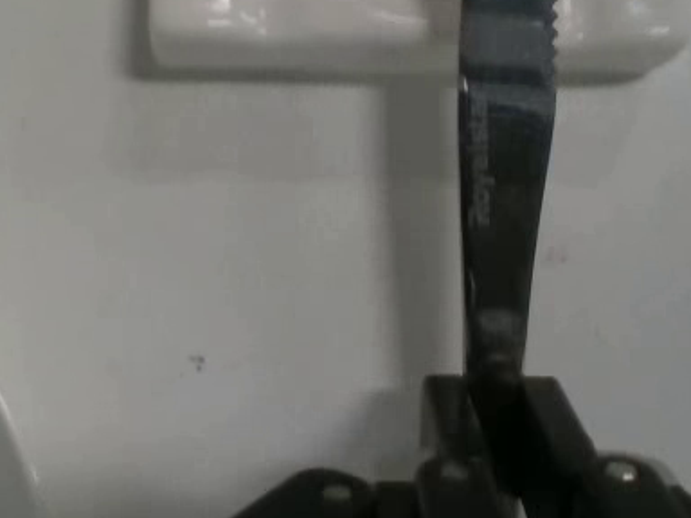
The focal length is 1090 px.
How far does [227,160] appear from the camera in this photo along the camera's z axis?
220 millimetres

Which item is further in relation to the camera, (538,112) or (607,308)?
(607,308)

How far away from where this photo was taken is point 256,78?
0.727ft

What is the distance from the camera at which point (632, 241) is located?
0.231 m

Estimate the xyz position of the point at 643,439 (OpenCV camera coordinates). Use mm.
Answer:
(61, 37, 229)

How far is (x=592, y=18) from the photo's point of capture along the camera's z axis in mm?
211

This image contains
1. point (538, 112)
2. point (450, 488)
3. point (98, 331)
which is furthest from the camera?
point (98, 331)

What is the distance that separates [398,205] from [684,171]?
2.40 inches

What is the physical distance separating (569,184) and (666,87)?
0.029m

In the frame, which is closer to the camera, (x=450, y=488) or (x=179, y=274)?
(x=450, y=488)

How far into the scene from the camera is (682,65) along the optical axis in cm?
23.3

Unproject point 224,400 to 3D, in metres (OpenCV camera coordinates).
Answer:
(-0.024, 0.029, 0.218)

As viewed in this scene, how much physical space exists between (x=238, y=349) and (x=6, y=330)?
0.151 feet

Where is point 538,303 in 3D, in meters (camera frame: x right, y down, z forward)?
(0.040, 0.009, 0.227)

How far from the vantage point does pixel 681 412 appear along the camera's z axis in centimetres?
23.0

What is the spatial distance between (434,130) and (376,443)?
65mm

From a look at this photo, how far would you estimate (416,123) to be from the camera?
8.87 inches

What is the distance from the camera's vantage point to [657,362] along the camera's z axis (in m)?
0.230

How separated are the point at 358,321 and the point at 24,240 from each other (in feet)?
0.227

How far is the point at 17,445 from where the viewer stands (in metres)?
0.196

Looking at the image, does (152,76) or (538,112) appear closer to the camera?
(538,112)

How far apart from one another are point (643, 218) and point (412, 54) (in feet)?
0.201

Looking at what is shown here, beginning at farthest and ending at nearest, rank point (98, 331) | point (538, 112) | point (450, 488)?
1. point (98, 331)
2. point (538, 112)
3. point (450, 488)
